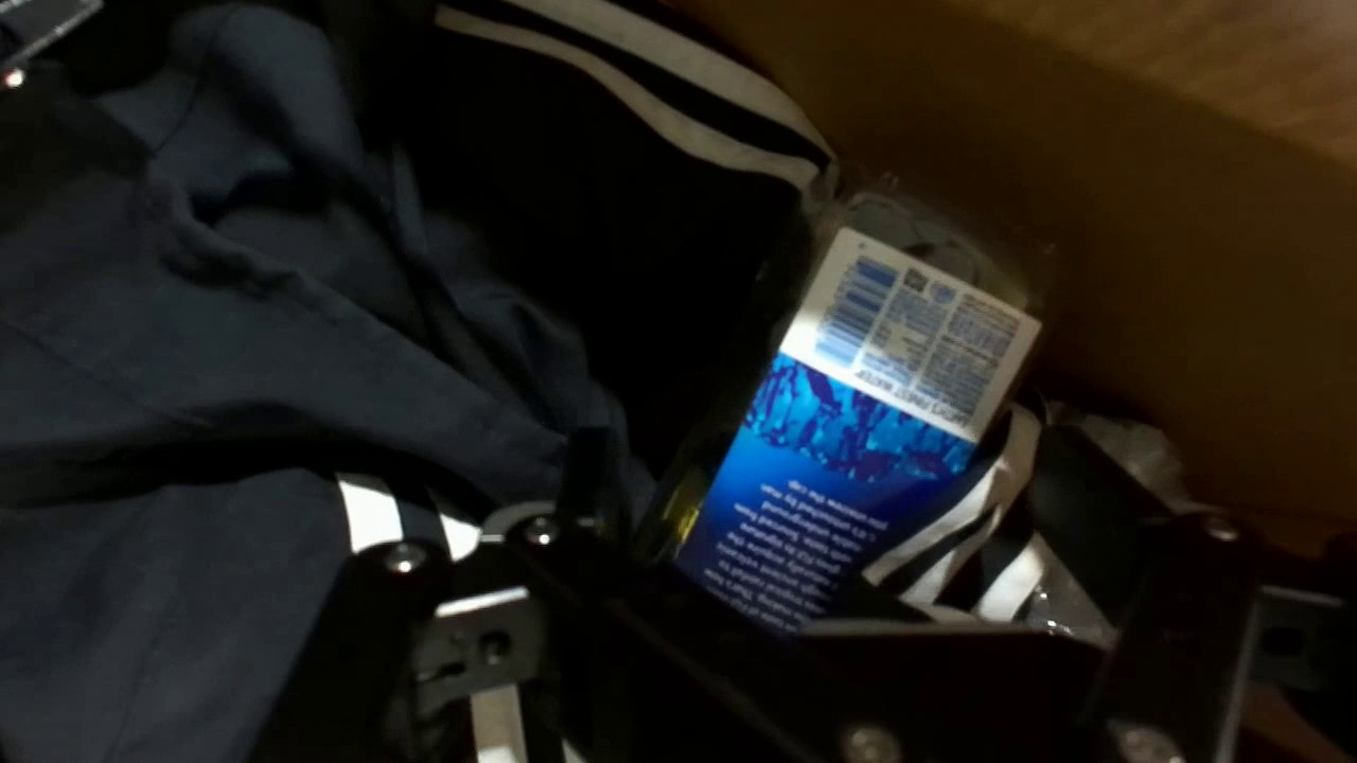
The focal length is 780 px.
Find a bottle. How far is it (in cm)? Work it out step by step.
Position in the image: (859, 444)
Edge pixels: (771, 357), (961, 472)
Apparent size = √((961 − 771)² + (472 − 357)²) = 222 px
Real size ≈ 5.0 cm
Distance = focal length × real size / apparent size = 780 × 5.0 / 222 = 17.6 cm
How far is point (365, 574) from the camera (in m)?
0.103
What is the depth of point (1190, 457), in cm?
22.9
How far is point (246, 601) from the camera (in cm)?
14.6
